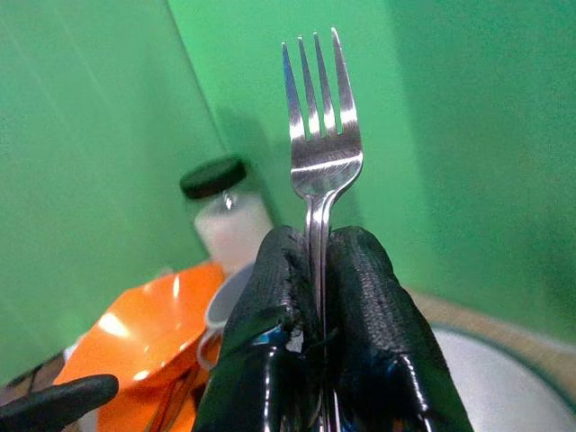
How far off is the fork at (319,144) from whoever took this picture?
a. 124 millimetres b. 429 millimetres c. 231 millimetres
a
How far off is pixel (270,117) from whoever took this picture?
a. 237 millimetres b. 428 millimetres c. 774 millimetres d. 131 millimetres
b
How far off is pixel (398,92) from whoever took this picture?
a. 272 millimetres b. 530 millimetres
a
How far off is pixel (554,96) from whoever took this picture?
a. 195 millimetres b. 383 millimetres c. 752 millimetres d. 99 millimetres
a
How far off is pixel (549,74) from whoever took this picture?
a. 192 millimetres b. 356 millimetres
a
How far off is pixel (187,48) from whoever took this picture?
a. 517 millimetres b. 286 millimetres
a
